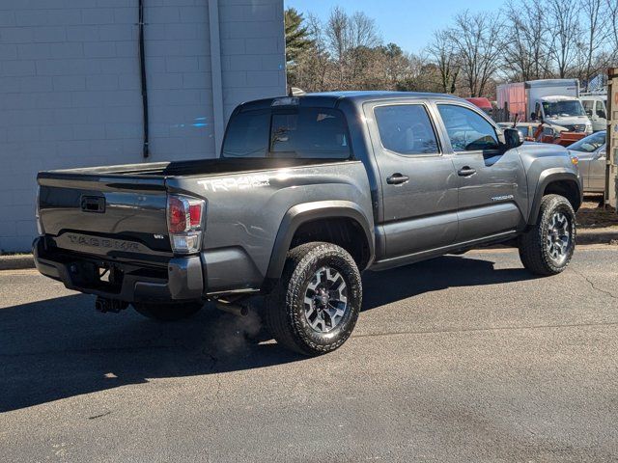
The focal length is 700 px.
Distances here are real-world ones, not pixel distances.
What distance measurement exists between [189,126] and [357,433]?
6816 millimetres

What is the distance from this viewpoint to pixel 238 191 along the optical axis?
459 cm

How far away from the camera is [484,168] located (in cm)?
656

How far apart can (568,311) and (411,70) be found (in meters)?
40.8

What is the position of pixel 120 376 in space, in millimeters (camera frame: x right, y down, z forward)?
(-1349, 1038, 4969)

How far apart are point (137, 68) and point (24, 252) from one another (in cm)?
302

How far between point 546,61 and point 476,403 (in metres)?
41.1

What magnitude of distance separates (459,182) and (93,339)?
3.48 metres

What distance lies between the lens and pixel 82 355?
5449 mm

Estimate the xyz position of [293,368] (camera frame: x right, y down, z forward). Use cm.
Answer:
(-11, 99, 500)

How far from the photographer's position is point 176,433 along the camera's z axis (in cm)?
399

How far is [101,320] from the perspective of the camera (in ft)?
21.0

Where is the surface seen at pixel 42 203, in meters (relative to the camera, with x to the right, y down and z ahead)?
(-2.03, -0.22, 5.30)

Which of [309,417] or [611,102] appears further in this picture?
[611,102]

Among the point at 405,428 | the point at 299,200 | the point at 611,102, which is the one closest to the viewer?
the point at 405,428

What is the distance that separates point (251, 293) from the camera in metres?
4.80

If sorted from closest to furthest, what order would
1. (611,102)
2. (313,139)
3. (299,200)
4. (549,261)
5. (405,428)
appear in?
(405,428)
(299,200)
(313,139)
(549,261)
(611,102)

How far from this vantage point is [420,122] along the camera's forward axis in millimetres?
6223

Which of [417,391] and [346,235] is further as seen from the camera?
[346,235]

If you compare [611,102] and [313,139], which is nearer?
[313,139]

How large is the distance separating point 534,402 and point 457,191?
8.00 ft

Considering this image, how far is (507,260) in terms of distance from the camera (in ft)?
27.8

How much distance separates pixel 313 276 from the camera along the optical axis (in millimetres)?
5102
